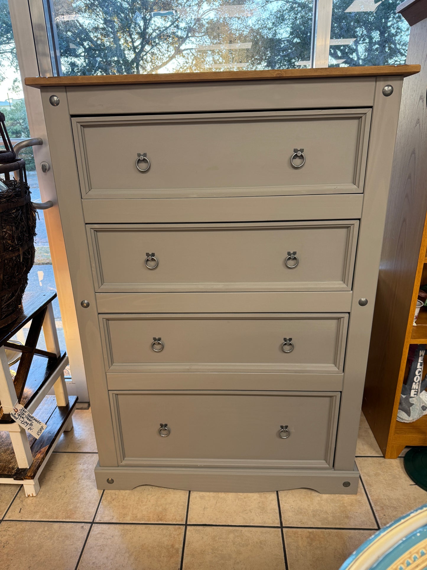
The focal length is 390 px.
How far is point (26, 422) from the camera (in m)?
1.325
